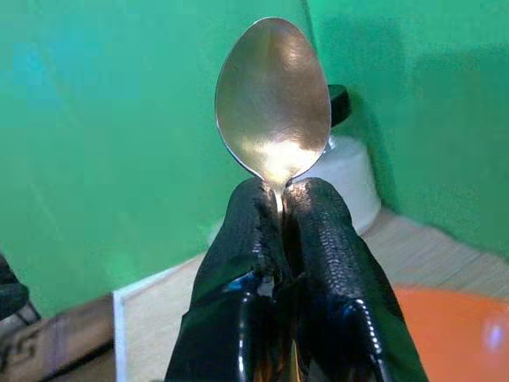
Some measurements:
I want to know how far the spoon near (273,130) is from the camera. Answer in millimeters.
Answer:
118 mm
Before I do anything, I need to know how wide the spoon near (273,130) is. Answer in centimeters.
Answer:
4.2 cm
